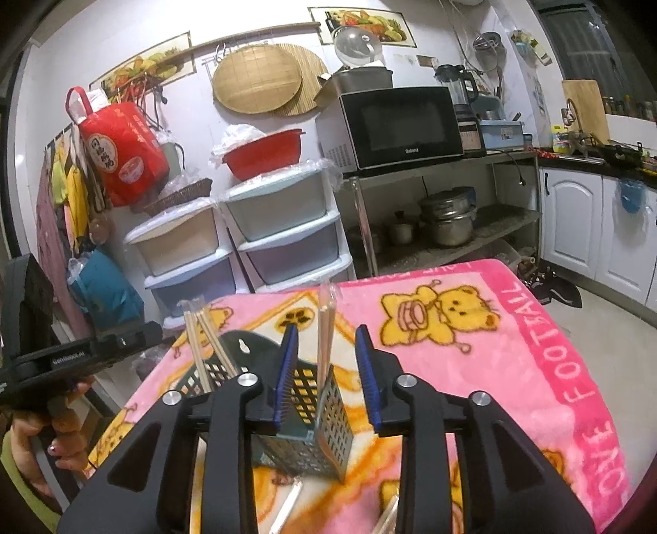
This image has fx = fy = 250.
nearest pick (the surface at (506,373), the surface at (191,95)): surface at (506,373)
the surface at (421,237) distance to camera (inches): 42.2
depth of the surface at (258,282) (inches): 32.5
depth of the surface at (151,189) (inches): 31.1
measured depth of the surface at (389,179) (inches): 28.9
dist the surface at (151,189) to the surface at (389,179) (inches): 35.2
